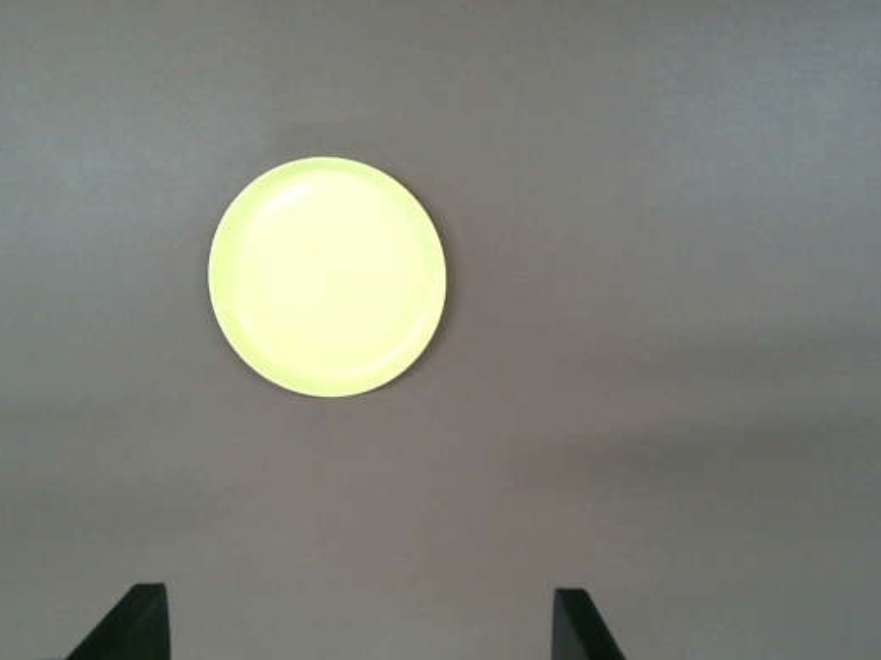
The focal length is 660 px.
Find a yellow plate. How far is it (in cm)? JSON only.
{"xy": [326, 277], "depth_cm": 51.9}
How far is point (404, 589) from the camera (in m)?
0.579
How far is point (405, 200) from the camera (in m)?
0.494
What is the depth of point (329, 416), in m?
0.549
